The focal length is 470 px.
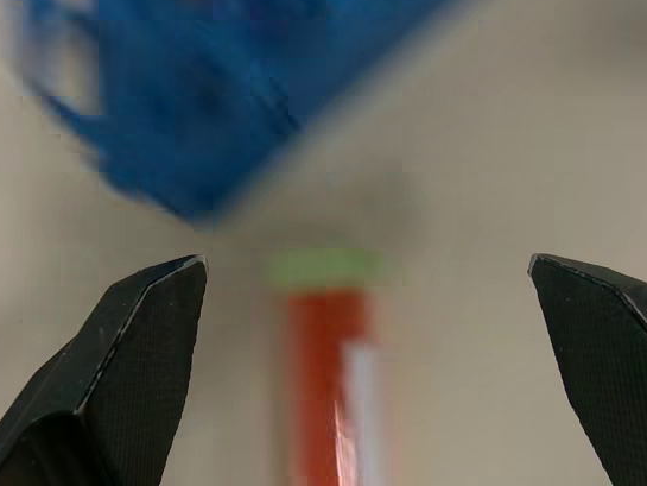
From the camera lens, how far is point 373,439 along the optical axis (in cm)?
15.3

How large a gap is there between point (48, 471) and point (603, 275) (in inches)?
3.44

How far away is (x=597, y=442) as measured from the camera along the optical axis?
0.257 ft

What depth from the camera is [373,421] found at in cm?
15.4

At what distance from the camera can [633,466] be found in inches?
2.72

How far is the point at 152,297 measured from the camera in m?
0.074

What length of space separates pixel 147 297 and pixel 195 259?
2.3 cm

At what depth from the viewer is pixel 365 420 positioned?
0.154 metres

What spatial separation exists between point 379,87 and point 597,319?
0.126m

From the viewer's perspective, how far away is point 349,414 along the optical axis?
0.511ft

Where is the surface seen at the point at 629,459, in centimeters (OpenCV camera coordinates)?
(4.6, 3.2, 7.0)

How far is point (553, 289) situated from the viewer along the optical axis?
93 millimetres

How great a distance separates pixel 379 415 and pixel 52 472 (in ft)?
0.370

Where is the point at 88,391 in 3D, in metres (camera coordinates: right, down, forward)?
(-0.029, 0.018, 0.058)

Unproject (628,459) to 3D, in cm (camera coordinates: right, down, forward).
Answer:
(4.6, 3.2, 7.0)

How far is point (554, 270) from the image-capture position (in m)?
0.092
